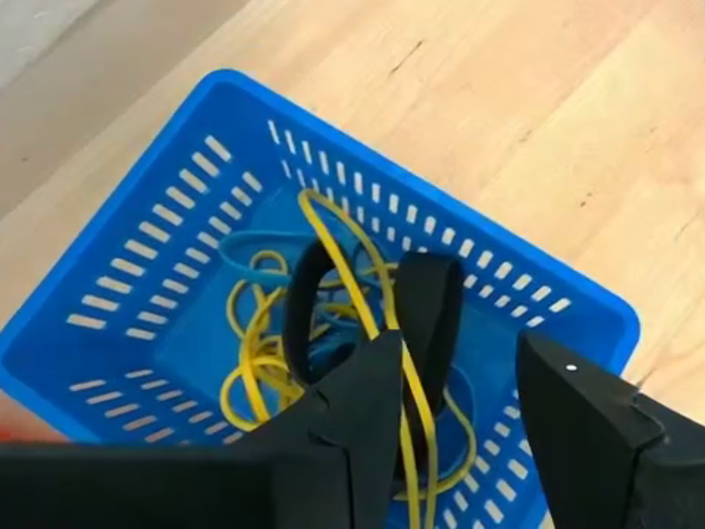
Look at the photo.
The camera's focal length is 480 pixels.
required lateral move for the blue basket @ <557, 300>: Right
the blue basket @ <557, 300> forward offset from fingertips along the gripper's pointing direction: 4.1 cm
